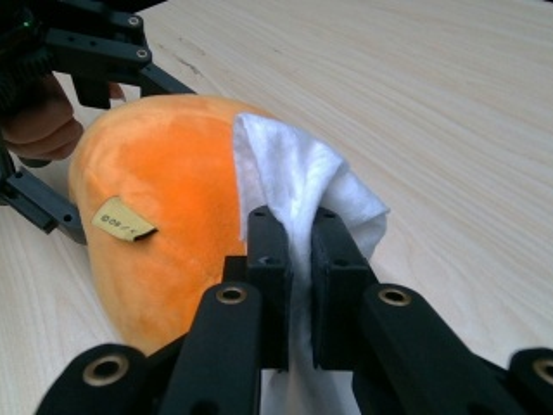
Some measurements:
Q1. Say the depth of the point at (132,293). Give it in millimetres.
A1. ~114 millimetres.

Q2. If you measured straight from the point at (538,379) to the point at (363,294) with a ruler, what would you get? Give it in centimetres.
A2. ~2.7 centimetres.

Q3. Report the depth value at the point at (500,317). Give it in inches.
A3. ~7.6 inches.

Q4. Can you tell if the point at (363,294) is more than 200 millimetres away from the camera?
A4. No.

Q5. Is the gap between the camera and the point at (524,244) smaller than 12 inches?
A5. Yes.

